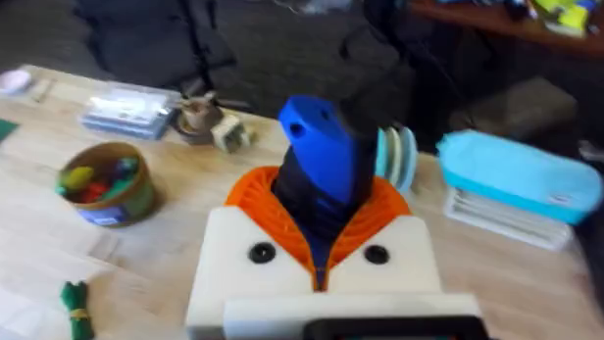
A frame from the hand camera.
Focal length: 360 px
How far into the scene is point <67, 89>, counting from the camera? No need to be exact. Around 0.9 m.
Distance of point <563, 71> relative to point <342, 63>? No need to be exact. Around 1.4 m.
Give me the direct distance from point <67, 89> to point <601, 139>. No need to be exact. Around 2.4 m.
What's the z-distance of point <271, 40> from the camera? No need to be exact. Around 2.6 m.
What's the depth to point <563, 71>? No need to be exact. Around 2.2 m.
